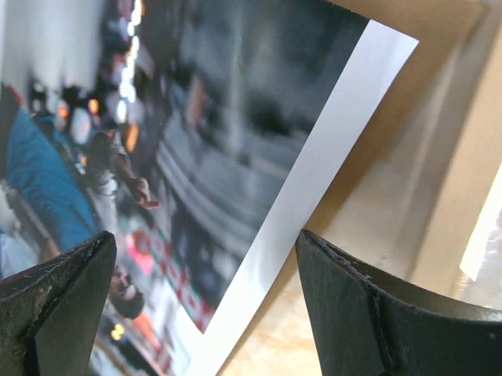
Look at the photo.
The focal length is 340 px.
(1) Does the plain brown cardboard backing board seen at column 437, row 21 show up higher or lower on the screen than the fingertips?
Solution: higher
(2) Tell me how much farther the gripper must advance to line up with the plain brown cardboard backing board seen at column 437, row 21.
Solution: ~5.1 cm
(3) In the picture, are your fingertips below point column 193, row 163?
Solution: yes
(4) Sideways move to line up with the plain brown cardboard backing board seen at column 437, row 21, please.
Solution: right 8.9 cm
